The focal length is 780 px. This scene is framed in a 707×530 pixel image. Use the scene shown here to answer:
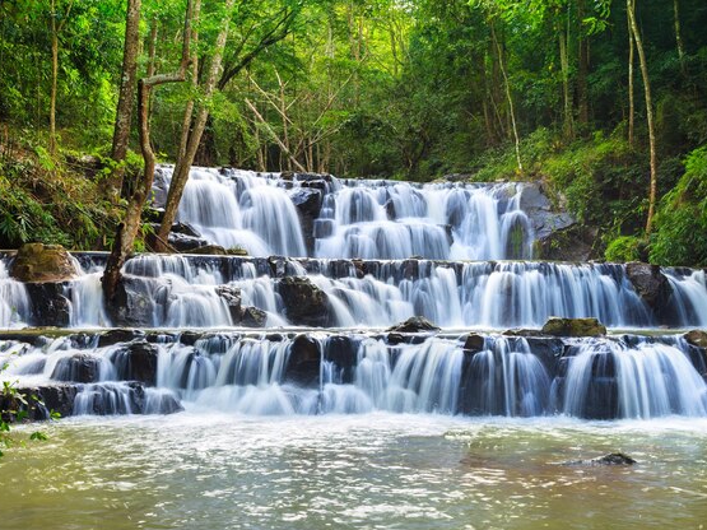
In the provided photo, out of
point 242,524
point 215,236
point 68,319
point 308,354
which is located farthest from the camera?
point 215,236

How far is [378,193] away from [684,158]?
27.0 feet

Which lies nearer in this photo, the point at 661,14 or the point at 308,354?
the point at 308,354

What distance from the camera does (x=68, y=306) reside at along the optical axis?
12.9m

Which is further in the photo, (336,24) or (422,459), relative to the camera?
(336,24)

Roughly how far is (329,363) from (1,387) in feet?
12.8

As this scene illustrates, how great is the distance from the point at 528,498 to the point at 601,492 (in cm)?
57

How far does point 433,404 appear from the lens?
9.87m

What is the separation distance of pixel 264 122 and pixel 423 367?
67.9ft

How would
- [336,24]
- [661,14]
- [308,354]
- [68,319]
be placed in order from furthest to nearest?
[336,24]
[661,14]
[68,319]
[308,354]

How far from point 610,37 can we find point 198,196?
14791 mm

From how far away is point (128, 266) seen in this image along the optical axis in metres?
13.9

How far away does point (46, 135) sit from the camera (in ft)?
52.0

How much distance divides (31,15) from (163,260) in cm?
490

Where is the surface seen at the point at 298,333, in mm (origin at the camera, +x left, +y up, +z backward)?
(754, -939, -10716)

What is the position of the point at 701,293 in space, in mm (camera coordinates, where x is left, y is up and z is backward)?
(-6716, -553, -14966)

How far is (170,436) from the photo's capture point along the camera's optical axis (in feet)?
25.8

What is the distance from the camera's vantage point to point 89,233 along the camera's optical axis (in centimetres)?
1613

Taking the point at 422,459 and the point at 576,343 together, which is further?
the point at 576,343

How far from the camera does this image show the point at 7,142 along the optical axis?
1214 cm

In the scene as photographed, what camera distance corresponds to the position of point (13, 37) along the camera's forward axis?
1068 centimetres

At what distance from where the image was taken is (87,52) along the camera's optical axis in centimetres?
1376

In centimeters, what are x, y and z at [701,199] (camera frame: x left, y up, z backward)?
(-781, 147, -1741)
